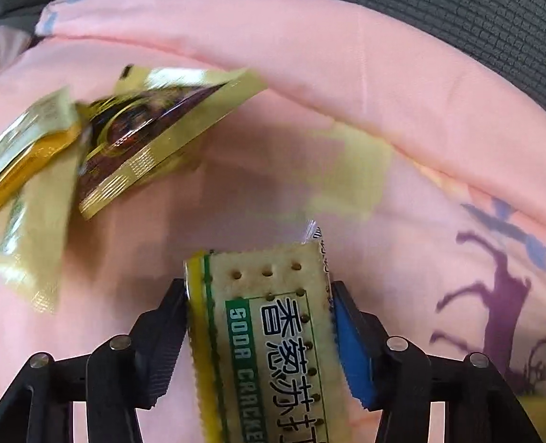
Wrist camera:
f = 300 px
Prompt: does the spot at 330,261 sit further than 3 in away from the lens
Return a boolean.
Response: true

Prompt: Give me the range from the camera to the spot at 121,282. A rough figure will do. Tell me briefly.
Response: From the lens, the spot at 121,282 is about 5 in away.

Prompt: I want to know how far the spot at 330,261 is from the spot at 485,164. A rough figure will do. Tell me briefly.
Response: A string stretched from the spot at 330,261 to the spot at 485,164 would measure 4 in.

Prompt: Please report the distance between the lens and the spot at 381,40. A rough figure will do. Tell me briefly.
Response: The spot at 381,40 appears at a camera distance of 5 in.

Prompt: Next, the distance between the spot at 417,229 and the spot at 368,88. A rough figure will do. Tell me briefly.
Response: The spot at 417,229 and the spot at 368,88 are 3 in apart.

